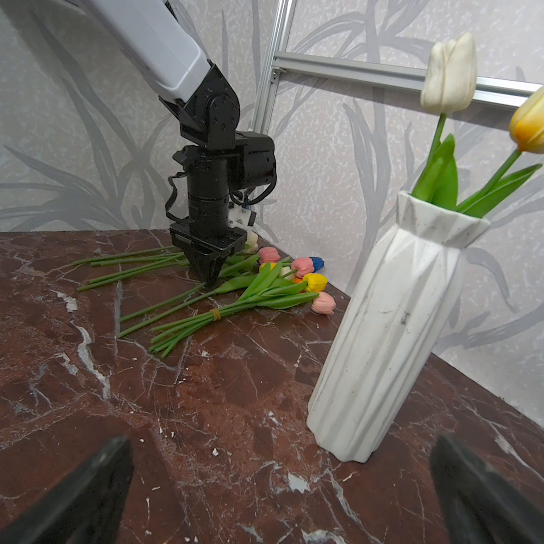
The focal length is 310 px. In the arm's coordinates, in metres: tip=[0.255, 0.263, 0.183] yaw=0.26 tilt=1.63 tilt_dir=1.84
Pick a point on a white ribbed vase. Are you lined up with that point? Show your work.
White ribbed vase: pixel (409, 288)
Where the gripper would land if it went straight down: below the picture
Error right in the picture: about 0.104 m
Error up in the picture: about 0.143 m
Picture right, in the arm's axes = (cos(yaw), sin(yaw)) = (cos(0.26), sin(0.26)) = (0.966, 0.257)
Picture up, in the arm's axes = (-sin(yaw), cos(yaw)) = (-0.257, 0.966)
Move = error right * picture right + error up * picture up = 0.104 * (0.966, 0.257) + 0.143 * (-0.257, 0.966) = (0.064, 0.165) m
New position = tip + move = (0.255, 0.263) + (0.064, 0.165) = (0.319, 0.428) m
Length of the move = sqrt(0.064^2 + 0.165^2) = 0.177 m
Lined up (within 0.02 m)? 0.177 >= 0.02, so no
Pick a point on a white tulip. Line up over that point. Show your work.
White tulip: pixel (451, 74)
Where the gripper would land if it went straight down: below the picture
Error right in the picture: about 0.080 m
Error up in the picture: about 0.160 m
Picture right, in the arm's axes = (cos(yaw), sin(yaw)) = (cos(0.26), sin(0.26)) = (0.966, 0.257)
Picture up, in the arm's axes = (-sin(yaw), cos(yaw)) = (-0.257, 0.966)
Move = error right * picture right + error up * picture up = 0.080 * (0.966, 0.257) + 0.160 * (-0.257, 0.966) = (0.036, 0.175) m
New position = tip + move = (0.255, 0.263) + (0.036, 0.175) = (0.291, 0.438) m
Length of the move = sqrt(0.036^2 + 0.175^2) = 0.179 m
Lined up before moving (within 0.02 m)? 0.179 >= 0.02, so no
